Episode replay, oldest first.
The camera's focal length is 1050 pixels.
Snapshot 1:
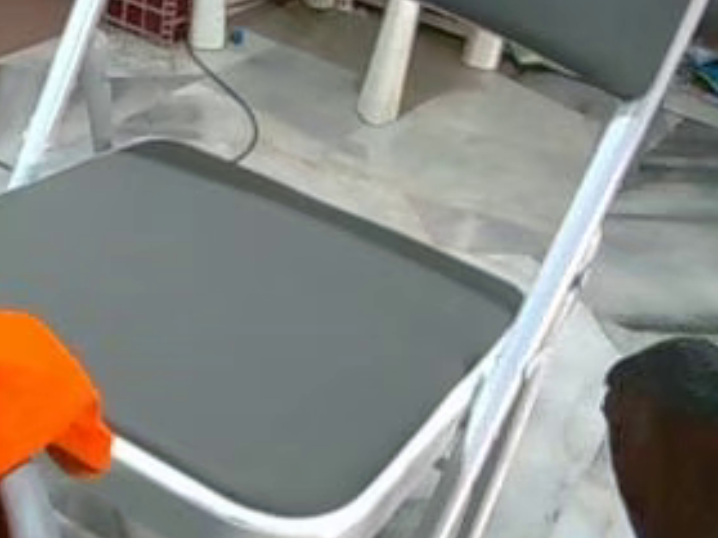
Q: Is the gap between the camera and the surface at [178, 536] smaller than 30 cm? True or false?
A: False
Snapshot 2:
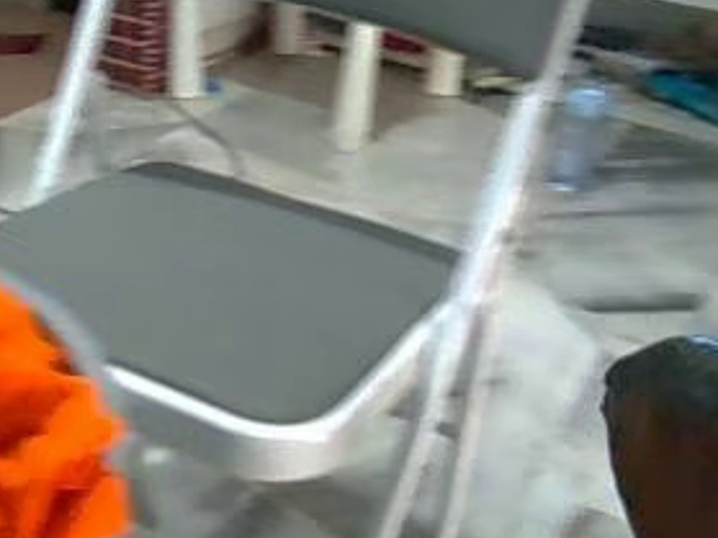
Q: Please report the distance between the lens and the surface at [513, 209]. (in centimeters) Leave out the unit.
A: 84.8
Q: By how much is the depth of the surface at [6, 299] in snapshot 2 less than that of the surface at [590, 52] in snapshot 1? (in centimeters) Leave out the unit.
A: 31.0
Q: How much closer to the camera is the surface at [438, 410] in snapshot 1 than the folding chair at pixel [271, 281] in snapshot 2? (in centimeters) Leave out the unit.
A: 19.1
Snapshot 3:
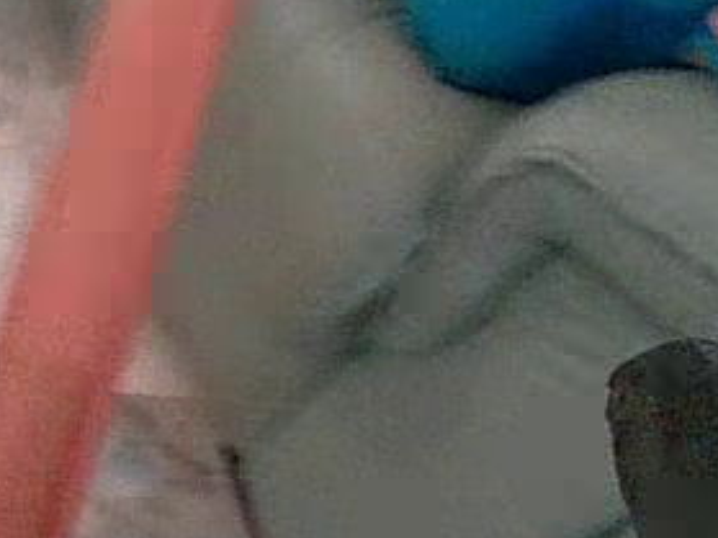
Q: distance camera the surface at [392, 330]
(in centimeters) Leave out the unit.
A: 70.2
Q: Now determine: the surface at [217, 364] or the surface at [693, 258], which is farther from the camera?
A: surface at [217, 364]
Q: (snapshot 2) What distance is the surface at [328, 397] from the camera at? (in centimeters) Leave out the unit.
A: 70.8
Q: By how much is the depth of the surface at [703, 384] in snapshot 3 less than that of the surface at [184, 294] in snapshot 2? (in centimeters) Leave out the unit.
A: 71.7
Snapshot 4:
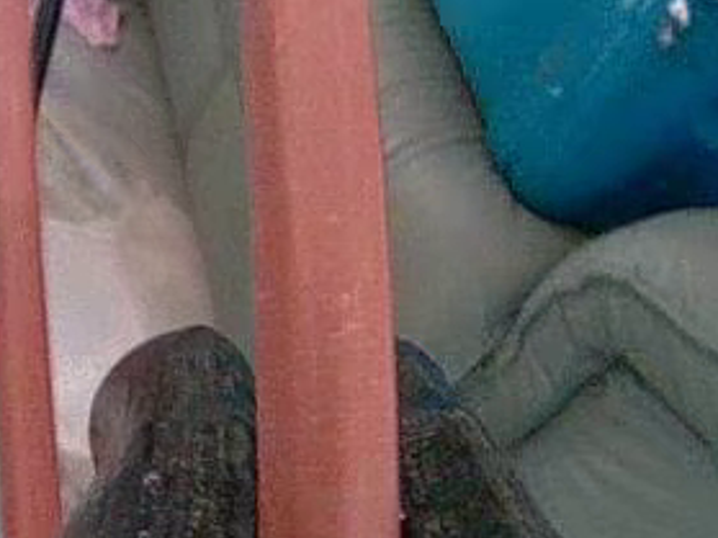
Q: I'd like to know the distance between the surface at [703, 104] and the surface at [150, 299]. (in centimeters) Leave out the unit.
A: 63.7
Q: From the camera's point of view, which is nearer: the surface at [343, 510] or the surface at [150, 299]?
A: surface at [343, 510]
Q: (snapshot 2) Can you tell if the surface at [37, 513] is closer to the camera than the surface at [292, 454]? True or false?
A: True
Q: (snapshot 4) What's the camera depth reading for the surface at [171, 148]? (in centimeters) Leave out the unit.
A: 128.9
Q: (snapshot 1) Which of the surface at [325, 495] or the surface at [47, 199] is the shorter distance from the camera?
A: surface at [325, 495]
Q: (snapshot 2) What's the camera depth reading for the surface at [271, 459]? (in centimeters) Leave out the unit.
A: 67.8
